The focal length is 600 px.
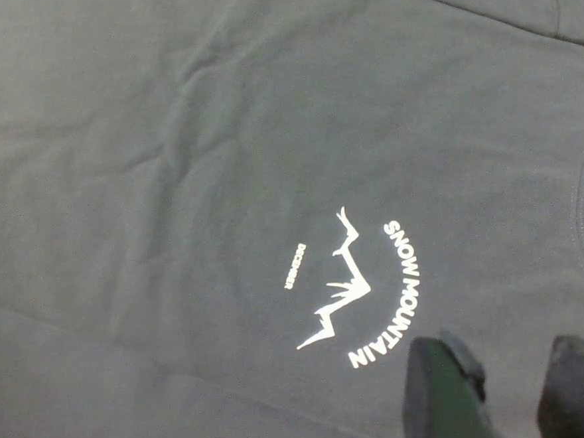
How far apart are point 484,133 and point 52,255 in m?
0.271

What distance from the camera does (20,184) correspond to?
1.193 feet

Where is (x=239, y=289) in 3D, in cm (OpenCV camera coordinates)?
(-3.0, 4.0, 33.9)

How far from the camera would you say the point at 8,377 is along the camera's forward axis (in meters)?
0.322

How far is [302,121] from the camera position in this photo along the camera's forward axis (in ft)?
1.248

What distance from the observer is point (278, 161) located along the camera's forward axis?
0.370 metres

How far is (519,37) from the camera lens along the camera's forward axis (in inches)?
15.93

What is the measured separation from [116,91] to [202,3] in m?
0.089

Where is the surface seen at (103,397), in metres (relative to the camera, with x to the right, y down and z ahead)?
(-0.100, 0.095, 0.318)

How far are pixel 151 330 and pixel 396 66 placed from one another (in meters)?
0.227

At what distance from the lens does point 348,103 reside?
1.266ft

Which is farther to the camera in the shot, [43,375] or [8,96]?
[8,96]

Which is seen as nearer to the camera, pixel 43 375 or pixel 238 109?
pixel 43 375

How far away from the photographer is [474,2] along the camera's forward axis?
0.415m

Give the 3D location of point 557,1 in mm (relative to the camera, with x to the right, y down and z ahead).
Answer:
(178, -146, 414)

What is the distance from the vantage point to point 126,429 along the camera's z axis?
313 mm

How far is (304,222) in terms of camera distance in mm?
355

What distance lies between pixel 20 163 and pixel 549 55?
1.126 ft

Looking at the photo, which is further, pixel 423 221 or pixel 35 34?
pixel 35 34

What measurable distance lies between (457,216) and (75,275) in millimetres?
223

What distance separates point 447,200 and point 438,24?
12.9cm
